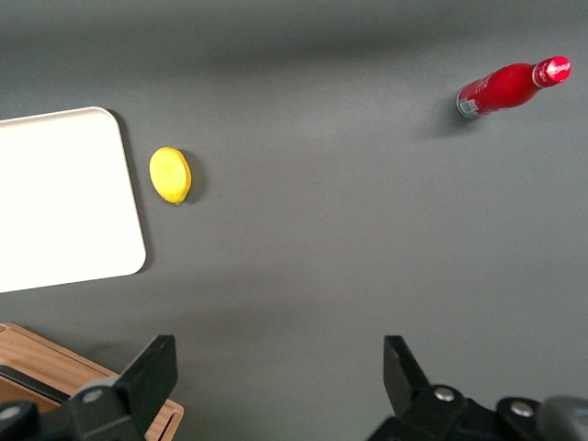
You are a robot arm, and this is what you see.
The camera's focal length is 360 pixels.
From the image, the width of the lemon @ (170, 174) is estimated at 0.057 m.
